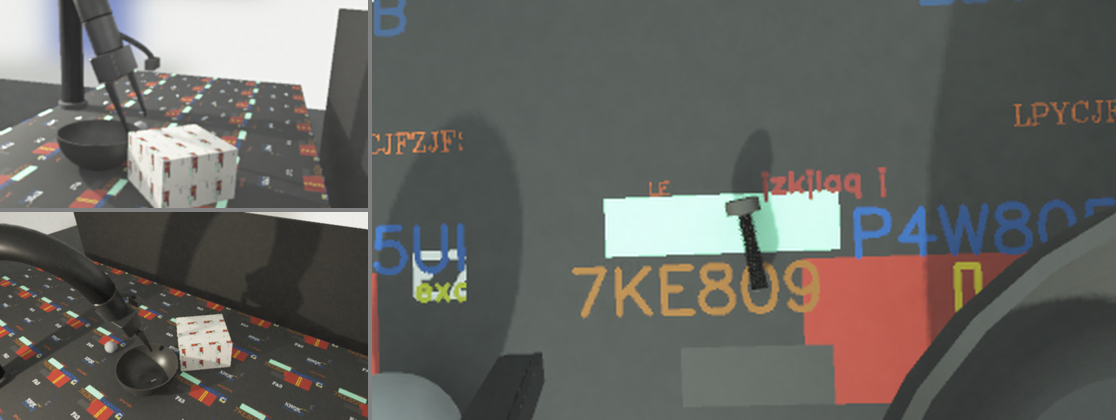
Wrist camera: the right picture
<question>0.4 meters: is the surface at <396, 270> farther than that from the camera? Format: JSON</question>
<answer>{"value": false}</answer>
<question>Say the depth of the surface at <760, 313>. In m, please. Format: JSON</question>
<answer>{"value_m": 0.192}</answer>
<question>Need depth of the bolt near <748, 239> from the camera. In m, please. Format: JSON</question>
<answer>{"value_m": 0.186}</answer>
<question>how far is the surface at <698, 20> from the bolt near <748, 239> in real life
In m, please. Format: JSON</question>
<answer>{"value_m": 0.062}</answer>
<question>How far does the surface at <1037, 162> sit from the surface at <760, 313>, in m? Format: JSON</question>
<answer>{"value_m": 0.085}</answer>
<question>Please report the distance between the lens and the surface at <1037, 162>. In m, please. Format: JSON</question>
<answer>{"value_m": 0.192}</answer>
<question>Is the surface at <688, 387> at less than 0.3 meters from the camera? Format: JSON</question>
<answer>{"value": true}</answer>
